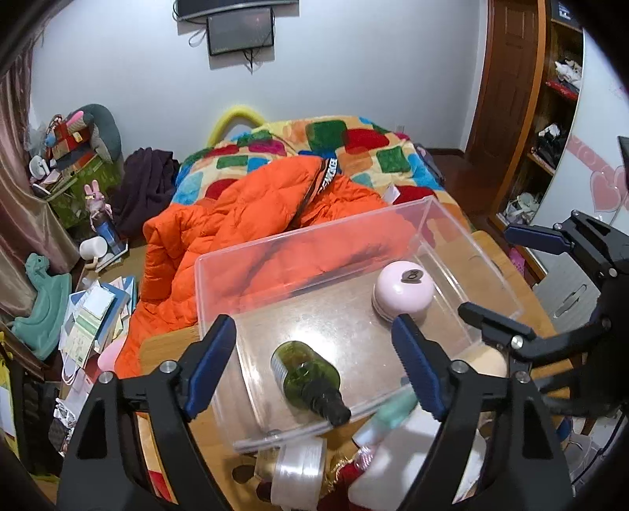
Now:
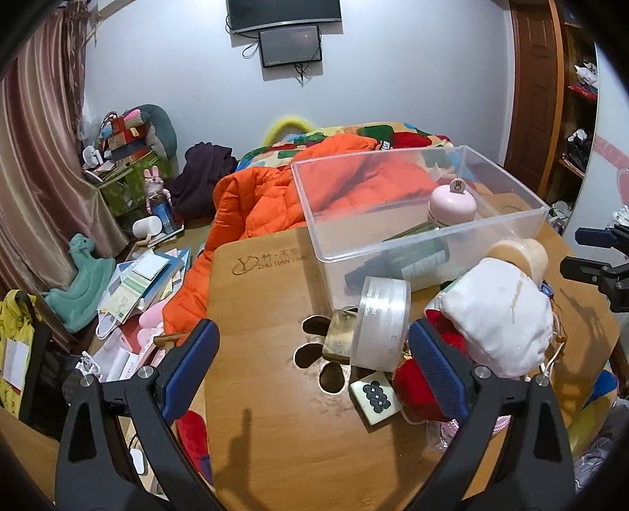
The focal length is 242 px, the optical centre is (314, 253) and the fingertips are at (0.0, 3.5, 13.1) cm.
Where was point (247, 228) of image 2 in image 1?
[172, 296]
